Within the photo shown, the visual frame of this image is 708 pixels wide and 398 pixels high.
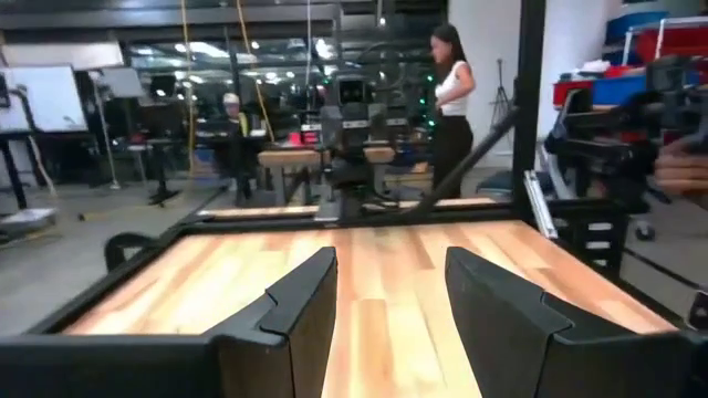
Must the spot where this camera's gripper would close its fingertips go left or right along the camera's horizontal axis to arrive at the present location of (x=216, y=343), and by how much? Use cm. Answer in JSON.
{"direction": "left", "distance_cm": 2.5}

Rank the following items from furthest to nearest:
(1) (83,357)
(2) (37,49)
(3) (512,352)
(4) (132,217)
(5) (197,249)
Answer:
(2) (37,49) > (4) (132,217) > (5) (197,249) > (3) (512,352) > (1) (83,357)

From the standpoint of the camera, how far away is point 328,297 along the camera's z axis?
0.088 metres

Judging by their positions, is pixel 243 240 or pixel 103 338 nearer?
pixel 103 338

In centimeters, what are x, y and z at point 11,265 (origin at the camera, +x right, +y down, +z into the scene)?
(-230.2, 42.6, 236.2)

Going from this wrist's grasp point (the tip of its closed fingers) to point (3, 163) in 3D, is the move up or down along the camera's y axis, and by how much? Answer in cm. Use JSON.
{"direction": "up", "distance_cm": 36.3}

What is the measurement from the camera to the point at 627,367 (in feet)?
0.141

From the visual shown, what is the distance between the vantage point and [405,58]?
3871mm

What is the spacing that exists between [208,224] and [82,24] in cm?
411.4

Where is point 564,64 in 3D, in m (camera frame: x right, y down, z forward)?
(1.931, -1.280, 3.308)

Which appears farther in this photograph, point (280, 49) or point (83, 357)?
point (280, 49)

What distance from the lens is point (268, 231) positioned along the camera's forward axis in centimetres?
66.3

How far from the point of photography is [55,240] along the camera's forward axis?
2.742 m

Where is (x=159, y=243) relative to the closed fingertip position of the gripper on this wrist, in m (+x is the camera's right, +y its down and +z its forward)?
(-0.349, 0.053, 0.501)

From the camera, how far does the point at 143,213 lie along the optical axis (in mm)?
3178

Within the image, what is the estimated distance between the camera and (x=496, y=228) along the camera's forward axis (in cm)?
63.5

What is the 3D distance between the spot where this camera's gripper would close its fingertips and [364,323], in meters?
0.300

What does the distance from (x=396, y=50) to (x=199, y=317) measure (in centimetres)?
392.4

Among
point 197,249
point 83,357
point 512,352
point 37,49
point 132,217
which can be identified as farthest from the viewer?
point 37,49

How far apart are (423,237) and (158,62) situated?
398.3 centimetres

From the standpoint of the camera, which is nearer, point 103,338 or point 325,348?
point 103,338

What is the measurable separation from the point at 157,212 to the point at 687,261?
3816mm

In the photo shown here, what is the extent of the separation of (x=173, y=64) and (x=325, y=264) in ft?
13.975

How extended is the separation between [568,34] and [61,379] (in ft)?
13.500

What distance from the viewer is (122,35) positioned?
355.3 centimetres

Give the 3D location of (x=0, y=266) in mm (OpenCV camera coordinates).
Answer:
(-2357, 430, 2346)

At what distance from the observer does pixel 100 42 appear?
11.405ft
